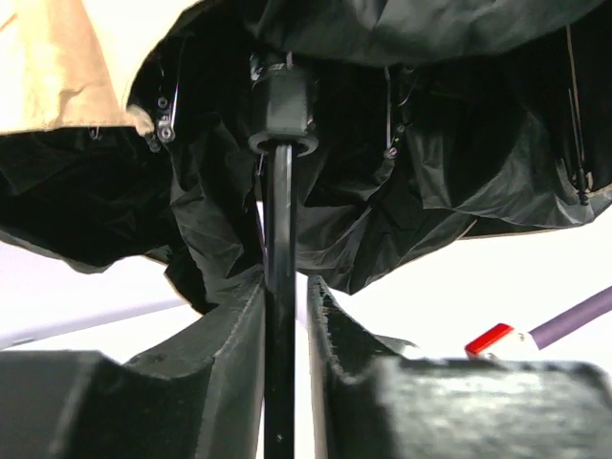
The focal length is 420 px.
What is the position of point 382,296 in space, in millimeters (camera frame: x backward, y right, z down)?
(-835, 155, 136)

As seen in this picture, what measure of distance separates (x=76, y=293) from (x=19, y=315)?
74 mm

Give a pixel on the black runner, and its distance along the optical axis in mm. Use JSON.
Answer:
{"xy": [283, 105], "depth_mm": 116}

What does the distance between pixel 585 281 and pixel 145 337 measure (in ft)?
2.306

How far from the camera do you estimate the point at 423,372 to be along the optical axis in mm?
32

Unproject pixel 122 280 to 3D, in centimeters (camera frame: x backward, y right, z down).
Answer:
(-65.5, -29.3, 8.2)

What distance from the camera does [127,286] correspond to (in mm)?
671

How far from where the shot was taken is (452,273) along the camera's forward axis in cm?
75.2

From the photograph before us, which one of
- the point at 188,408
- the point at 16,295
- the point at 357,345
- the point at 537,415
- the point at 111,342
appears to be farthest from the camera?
the point at 111,342

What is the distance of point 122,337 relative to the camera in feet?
2.160

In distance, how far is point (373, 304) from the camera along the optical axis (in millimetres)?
848

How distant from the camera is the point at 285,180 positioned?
123mm

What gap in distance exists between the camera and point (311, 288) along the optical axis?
0.123 metres

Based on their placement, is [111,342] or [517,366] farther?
[111,342]

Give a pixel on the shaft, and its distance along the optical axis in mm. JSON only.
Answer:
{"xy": [279, 239], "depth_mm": 123}

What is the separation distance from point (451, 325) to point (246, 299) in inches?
28.22

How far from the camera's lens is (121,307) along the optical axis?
2.259 feet

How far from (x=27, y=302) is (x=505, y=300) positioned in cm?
72.7

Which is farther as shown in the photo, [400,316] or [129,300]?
[400,316]
